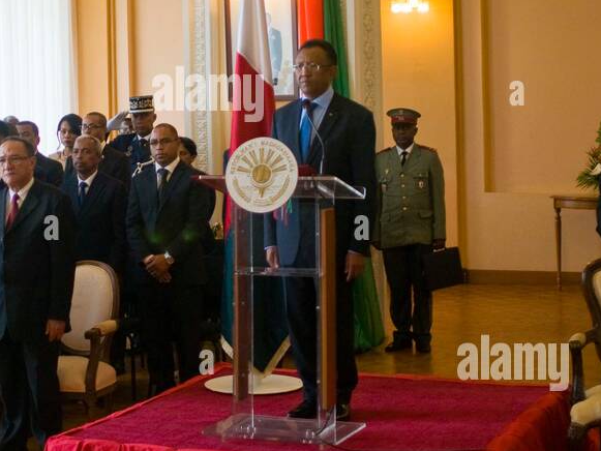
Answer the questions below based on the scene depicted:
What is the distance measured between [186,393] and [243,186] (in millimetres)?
1359

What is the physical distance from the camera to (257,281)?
536 cm

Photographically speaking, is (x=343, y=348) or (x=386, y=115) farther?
(x=386, y=115)

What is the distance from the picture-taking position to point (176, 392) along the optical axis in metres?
6.00

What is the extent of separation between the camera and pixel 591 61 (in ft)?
41.2

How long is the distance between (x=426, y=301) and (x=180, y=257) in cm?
249

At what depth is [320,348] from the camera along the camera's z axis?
5.11 metres

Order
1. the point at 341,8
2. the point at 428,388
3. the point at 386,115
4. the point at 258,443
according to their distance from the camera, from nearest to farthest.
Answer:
the point at 258,443 < the point at 428,388 < the point at 341,8 < the point at 386,115

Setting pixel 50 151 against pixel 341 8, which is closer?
pixel 341 8

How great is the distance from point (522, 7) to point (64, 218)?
7.60m

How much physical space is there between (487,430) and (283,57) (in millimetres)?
4235

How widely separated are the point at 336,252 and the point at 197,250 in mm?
2089

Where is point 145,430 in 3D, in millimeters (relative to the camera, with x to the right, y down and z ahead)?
(-613, 809, 5257)

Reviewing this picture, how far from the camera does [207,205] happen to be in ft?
24.3

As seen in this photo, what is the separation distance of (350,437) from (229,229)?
8.60 ft

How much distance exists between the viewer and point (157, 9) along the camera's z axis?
520 inches

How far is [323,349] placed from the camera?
5096 millimetres

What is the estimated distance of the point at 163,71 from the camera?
43.3ft

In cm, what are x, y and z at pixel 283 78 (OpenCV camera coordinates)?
(-11, -99, 889)

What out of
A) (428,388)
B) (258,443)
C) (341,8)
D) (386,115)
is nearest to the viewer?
(258,443)

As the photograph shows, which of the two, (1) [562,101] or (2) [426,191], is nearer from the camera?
(2) [426,191]

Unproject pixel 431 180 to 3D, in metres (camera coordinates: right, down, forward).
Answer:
(0.90, -0.31, 9.19)

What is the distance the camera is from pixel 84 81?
13.7 meters
